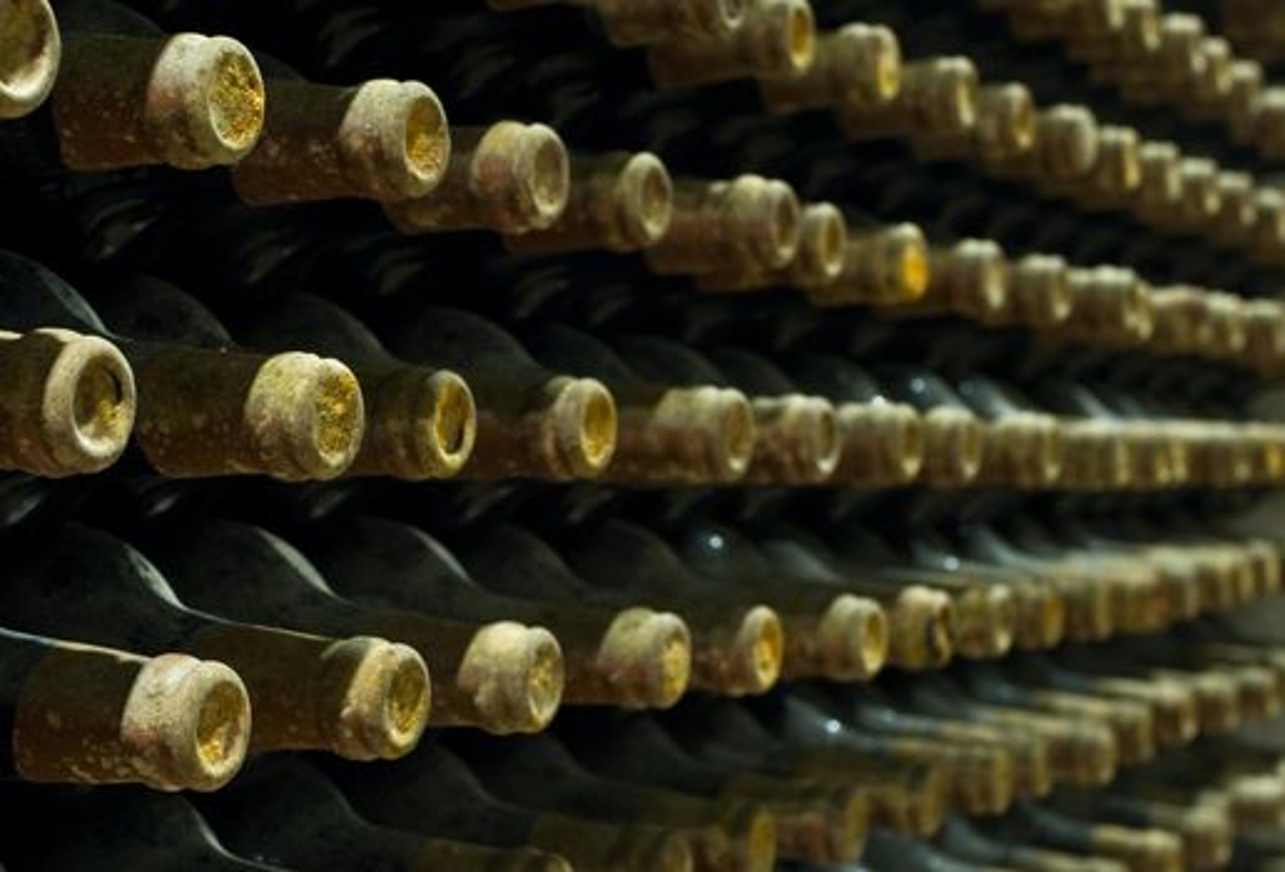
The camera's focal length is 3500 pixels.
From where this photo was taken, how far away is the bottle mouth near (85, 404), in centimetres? About 71.7 centimetres.
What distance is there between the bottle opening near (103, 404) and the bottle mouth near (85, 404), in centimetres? About 0.4 centimetres.
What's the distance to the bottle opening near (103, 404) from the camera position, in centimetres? About 72.0 centimetres.
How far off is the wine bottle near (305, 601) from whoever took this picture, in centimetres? About 85.0 centimetres.
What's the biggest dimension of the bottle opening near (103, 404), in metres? About 0.021 metres.
